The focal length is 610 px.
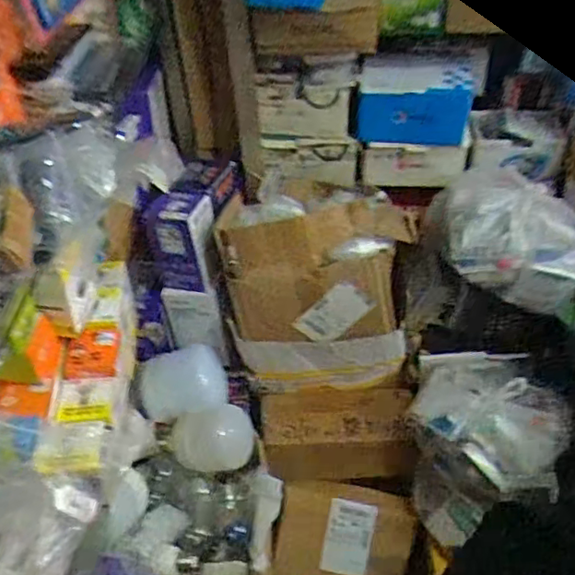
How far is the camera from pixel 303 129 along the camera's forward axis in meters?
1.114

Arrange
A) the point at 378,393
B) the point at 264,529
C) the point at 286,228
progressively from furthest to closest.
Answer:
the point at 378,393
the point at 286,228
the point at 264,529

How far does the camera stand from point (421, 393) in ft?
3.295

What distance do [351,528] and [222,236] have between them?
55.2cm

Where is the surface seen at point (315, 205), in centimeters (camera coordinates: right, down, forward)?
(4.8, -14.0, 104.7)

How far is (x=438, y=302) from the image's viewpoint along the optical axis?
1051 mm

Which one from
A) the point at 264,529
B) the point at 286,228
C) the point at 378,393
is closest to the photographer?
the point at 264,529

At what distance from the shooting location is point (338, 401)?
42.85 inches

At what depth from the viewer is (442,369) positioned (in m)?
1.048

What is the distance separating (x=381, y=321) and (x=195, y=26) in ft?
1.859

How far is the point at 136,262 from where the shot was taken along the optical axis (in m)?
1.065

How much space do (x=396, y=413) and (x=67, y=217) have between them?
2.245 feet

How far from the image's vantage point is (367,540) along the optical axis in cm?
105.5

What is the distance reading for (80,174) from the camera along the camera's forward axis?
0.542m

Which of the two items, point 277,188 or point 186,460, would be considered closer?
point 186,460

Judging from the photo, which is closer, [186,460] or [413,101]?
[186,460]

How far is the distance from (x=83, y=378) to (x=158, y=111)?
70.6 cm

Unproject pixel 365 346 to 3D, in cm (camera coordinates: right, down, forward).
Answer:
(13.2, 9.9, 102.9)

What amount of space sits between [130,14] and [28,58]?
0.285 meters

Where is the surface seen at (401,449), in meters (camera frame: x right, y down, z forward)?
(0.187, 0.266, 1.003)

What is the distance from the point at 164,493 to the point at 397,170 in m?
0.715

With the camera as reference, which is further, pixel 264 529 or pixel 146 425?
pixel 146 425

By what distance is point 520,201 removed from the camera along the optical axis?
967 millimetres
